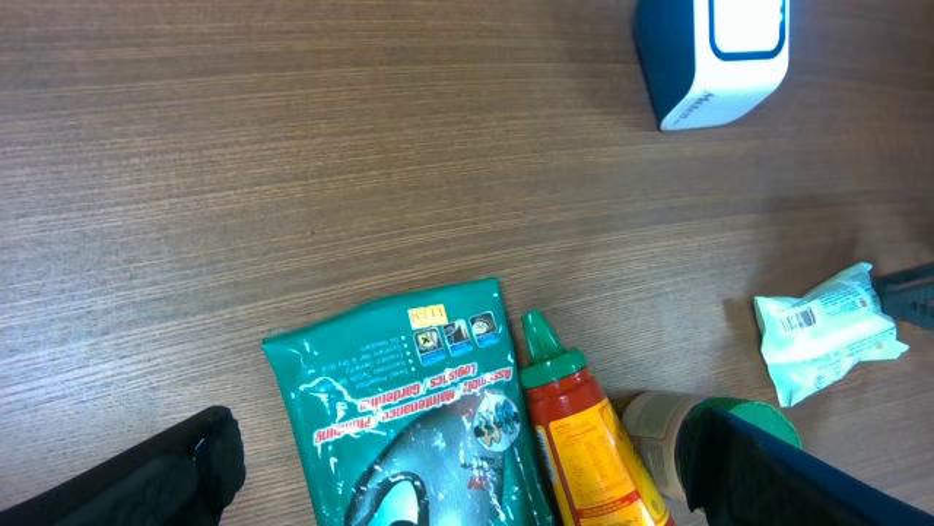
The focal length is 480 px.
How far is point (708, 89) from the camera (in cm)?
32.9
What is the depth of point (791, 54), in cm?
43.6
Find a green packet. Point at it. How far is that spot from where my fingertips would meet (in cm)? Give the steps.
Where the fingertips would meet: pixel (463, 431), depth ≈ 9.5 cm
Green packet: pixel (397, 374), depth ≈ 26.2 cm
Ahead = object depth − fingertip depth = 26.2 − 9.5 = 16.7 cm
Right of the fingertips ≈ -3.8 cm
Down from the fingertips ≈ 2.7 cm
Straight-line distance = √(ahead² + right² + down²) = √(16.7² + (-3.8)² + 2.7²) = 17.3 cm
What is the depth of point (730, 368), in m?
0.353
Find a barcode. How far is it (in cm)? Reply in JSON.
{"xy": [796, 322], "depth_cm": 35.5}
